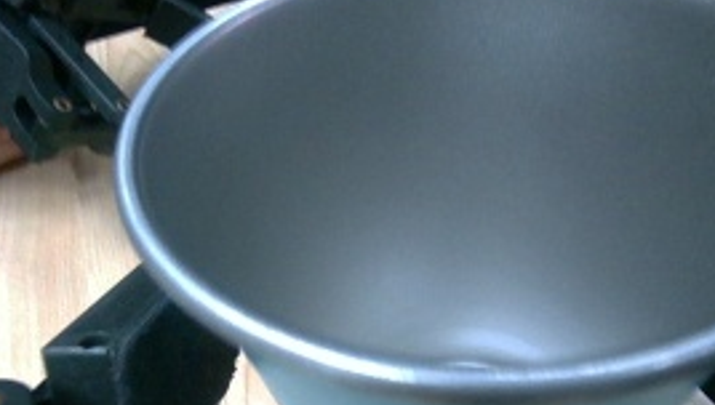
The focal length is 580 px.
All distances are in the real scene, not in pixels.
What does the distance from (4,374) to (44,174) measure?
10.5 centimetres

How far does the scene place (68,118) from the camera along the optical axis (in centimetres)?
19.4

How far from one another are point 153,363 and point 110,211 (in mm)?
185

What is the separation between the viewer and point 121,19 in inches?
10.80

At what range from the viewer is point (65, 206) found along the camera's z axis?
0.806ft

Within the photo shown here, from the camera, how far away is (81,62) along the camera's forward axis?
0.680 ft

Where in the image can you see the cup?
[502, 254]

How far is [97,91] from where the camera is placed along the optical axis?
0.202m

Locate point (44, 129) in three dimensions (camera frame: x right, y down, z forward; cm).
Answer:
(-9.9, -2.3, 19.3)

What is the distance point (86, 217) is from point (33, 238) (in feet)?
0.067

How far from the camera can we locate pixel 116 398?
0.065 meters

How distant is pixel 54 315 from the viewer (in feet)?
0.664

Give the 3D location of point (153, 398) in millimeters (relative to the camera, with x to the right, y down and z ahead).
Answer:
(-25, 24, 71)

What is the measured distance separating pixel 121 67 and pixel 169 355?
0.287m

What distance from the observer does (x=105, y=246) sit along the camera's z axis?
22.5cm
